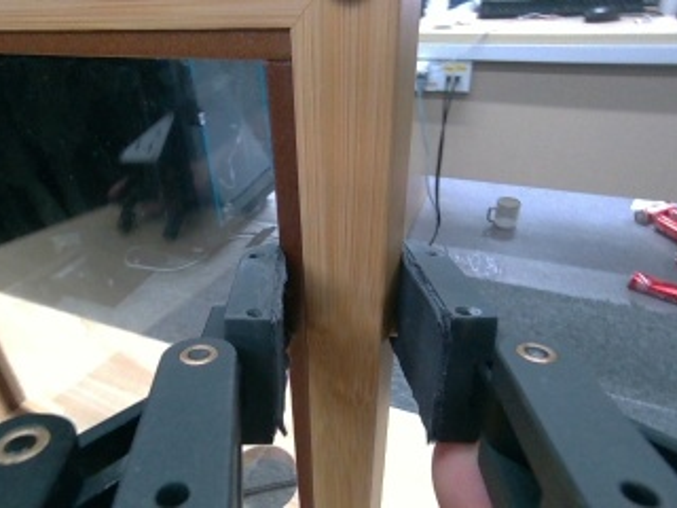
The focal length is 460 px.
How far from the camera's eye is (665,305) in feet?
4.836

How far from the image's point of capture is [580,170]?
4.463 feet

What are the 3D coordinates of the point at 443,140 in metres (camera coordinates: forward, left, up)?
(1.429, -0.316, 0.345)

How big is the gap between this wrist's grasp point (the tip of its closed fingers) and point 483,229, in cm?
183.5

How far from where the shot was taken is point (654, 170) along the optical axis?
1.304 meters

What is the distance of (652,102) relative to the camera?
1217 mm

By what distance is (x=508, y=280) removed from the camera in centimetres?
160.3

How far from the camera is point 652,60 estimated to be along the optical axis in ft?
3.776

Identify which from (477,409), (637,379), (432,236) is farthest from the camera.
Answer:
(432,236)

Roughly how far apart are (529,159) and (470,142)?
0.174m

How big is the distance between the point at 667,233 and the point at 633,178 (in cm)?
60.7

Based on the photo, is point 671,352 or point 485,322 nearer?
point 485,322

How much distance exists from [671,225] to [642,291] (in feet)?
1.342

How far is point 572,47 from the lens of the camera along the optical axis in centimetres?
118.8

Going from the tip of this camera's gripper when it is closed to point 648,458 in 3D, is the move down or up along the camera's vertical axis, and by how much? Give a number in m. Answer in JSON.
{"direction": "down", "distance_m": 0.017}

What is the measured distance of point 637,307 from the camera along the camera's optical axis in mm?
1466

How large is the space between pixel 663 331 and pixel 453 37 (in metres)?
1.027

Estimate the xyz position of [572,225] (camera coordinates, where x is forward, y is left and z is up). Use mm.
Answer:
(1866, -909, 112)

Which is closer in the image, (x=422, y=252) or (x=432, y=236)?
(x=422, y=252)

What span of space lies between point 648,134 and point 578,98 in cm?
20.2

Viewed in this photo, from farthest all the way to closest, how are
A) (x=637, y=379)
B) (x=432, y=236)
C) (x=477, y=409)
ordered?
(x=432, y=236), (x=637, y=379), (x=477, y=409)

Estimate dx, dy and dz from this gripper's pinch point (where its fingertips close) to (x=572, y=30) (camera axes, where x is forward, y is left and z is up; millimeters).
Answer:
(1131, -608, 590)

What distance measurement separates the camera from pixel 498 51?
1.251m

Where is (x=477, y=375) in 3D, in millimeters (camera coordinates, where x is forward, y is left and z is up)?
(78, -23, -20)

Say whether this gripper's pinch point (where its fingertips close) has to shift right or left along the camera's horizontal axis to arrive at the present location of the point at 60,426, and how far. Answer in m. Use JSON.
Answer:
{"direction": "left", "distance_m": 0.037}

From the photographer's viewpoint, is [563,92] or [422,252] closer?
[422,252]

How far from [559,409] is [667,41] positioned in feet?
4.589
